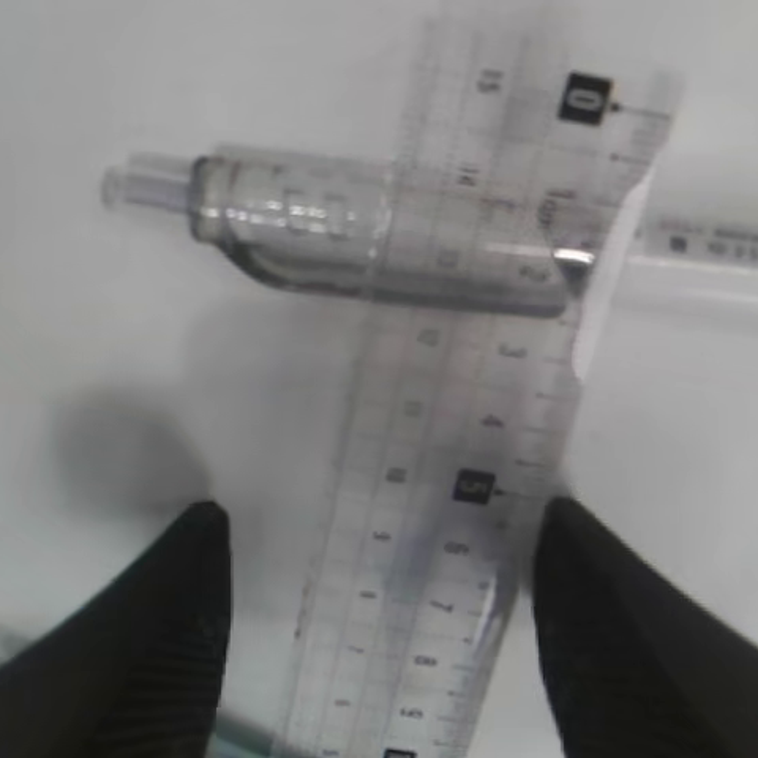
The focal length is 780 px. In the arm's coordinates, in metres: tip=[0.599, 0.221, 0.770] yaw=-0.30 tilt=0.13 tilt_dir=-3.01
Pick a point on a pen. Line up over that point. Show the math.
Pen: pixel (337, 239)
Going straight down, the gripper lands at: (384, 559)
Error right in the image ~ -0.005 m
Error up in the image ~ 0.053 m
Image right, in the arm's axes = (cos(yaw), sin(yaw)) = (cos(-0.30), sin(-0.30)) = (0.955, -0.296)
Image up, in the arm's axes = (-sin(yaw), cos(yaw)) = (0.296, 0.955)
Move = error right * image right + error up * image up = -0.005 * (0.955, -0.296) + 0.053 * (0.296, 0.955) = (0.011, 0.052) m
New position = tip + move = (0.599, 0.221) + (0.011, 0.052) = (0.610, 0.273) m
Distance to move = sqrt(0.011**2 + 0.052**2) = 0.053 m
Lined up before moving (within 0.02 m)? 0.053 >= 0.02, so no
